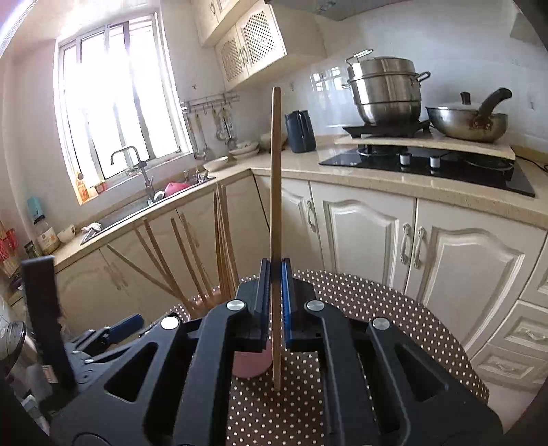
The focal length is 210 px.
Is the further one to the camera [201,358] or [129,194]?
[129,194]

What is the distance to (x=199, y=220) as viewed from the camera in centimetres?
98.7

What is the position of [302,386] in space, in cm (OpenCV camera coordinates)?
(3.5, 22.9, 20.3)

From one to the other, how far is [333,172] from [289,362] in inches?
23.07

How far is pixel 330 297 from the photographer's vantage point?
0.340 m

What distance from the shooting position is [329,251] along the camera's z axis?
87.1cm

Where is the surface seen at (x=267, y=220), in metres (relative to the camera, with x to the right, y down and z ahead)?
(-0.043, 0.061, 1.221)

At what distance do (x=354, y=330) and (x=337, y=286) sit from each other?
309 millimetres

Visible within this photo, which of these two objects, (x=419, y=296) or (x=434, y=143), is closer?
(x=434, y=143)

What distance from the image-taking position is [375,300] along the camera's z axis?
0.300m

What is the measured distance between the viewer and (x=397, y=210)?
52.8 centimetres

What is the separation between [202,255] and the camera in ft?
3.362

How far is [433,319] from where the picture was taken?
0.719 feet

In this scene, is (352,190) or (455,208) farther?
(352,190)

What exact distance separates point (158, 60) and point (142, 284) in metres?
1.616

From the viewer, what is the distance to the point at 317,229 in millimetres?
880

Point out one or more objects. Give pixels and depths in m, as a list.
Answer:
- cup [250, 364]: 0.215 m
- single chopstick [276, 172]: 0.128 m

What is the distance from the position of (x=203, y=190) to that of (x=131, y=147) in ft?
2.062
